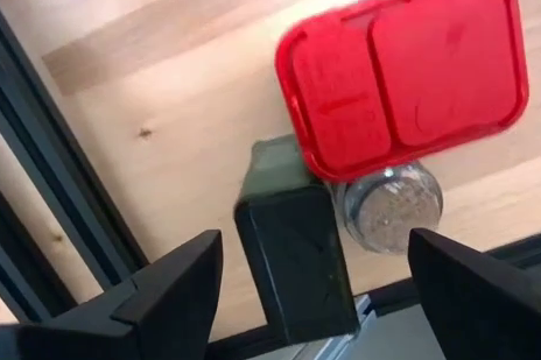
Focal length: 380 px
Taking error as where the robot ended minus where it should be, in image x increasing rightward: if it should be at the red-topped block at (402, 65) but ended at the black frame rail at (57, 167), is the error negative or positive?

negative

To push the black frame rail at (57, 167) toward the red-topped block at (402, 65), which side of the black frame rail at (57, 167) does my hand go on, left or right, from the camera's view?

left

